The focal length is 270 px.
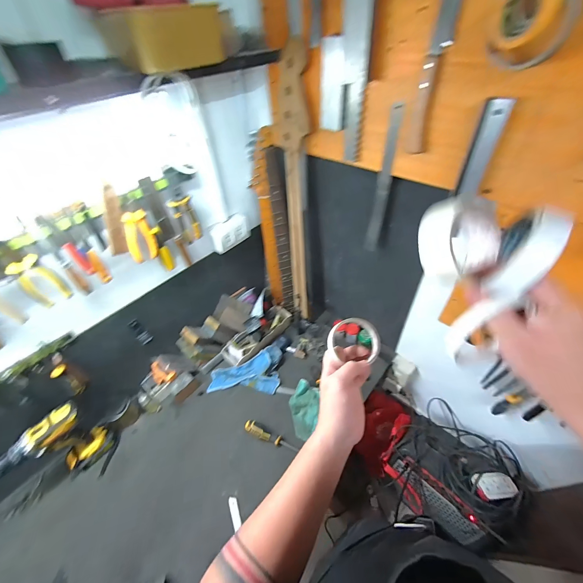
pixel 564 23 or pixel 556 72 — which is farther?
pixel 556 72

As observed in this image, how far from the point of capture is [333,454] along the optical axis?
378 mm

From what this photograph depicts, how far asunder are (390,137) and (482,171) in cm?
18.5

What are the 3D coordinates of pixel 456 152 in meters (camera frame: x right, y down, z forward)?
(0.289, -0.245, 0.474)

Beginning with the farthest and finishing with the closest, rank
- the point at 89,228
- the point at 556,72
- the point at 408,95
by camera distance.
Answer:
the point at 89,228, the point at 408,95, the point at 556,72

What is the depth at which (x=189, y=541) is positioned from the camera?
2.086 feet

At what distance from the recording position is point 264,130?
0.761m

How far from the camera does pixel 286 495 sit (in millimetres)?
364

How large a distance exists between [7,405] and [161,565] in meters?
0.499

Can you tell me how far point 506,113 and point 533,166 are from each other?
0.093 m

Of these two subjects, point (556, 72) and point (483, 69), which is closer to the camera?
point (556, 72)

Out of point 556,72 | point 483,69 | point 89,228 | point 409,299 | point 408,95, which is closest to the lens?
point 556,72

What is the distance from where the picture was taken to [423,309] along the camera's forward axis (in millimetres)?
779

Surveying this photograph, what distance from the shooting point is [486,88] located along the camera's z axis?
41.3 centimetres

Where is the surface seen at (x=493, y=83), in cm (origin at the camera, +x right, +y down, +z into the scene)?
(30.2, -31.2, 40.4)

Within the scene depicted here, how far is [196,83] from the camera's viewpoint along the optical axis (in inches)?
23.91

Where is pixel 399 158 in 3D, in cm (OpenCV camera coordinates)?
(21.9, -26.7, 54.4)

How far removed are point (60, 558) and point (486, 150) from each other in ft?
4.048

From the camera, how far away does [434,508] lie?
0.843 metres

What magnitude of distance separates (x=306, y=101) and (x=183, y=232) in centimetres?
43.8

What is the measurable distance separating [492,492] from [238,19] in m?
1.361

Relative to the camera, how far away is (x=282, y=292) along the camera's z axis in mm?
1041

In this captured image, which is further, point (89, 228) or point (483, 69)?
point (89, 228)
